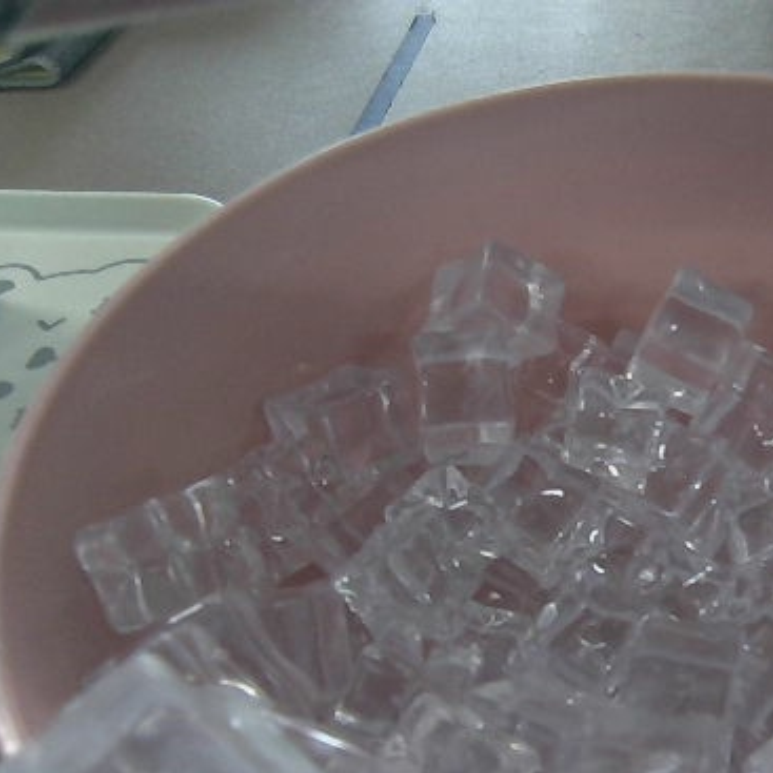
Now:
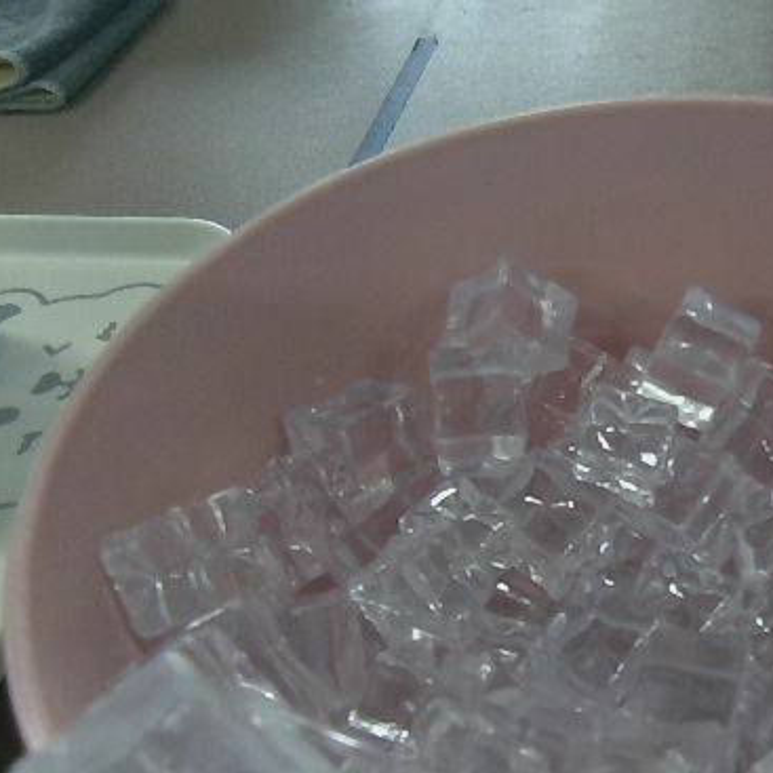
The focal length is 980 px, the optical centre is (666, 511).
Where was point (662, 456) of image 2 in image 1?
[653, 441]
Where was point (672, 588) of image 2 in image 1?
[664, 577]
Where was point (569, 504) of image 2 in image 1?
[558, 492]
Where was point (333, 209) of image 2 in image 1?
[318, 187]
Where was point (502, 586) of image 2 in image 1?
[490, 576]
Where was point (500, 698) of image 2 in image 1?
[489, 691]
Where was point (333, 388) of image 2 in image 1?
[319, 370]
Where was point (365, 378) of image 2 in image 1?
[352, 360]
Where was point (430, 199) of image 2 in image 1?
[417, 177]
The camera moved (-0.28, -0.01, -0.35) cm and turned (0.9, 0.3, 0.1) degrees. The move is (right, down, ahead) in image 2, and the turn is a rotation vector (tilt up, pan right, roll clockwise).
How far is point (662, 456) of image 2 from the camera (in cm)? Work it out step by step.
Match in image 1: (653, 441)
Lens distortion: small
With the camera's turn undone = (653, 441) rotated by (-0.9, -0.3, -0.1) degrees = (648, 456)
Parallax in x = 648 - 662 = -14 px
Pixels from centre = 648 - 666 = -18 px
Depth = (focal length · move right - pixels from centre · move ahead) / parallax = (980 · (-0.28) - (-18) · (-0.35)) / (-14) = (-274.4 - 6.3) / (-14) = -280.7 / (-14) = 20.1 cm
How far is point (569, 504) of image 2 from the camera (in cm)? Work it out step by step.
Match in image 1: (558, 492)
Lens distortion: small
With the camera's turn undone = (558, 492) rotated by (-0.9, -0.3, -0.1) degrees = (553, 508)
Parallax in x = 553 - 569 = -16 px
Pixels from centre = 553 - 666 = -113 px
Depth = (focal length · move right - pixels from centre · move ahead) / parallax = (980 · (-0.28) - (-113) · (-0.35)) / (-16) = (-274.4 - 39.55) / (-16) = -313.95 / (-16) = 19.6 cm
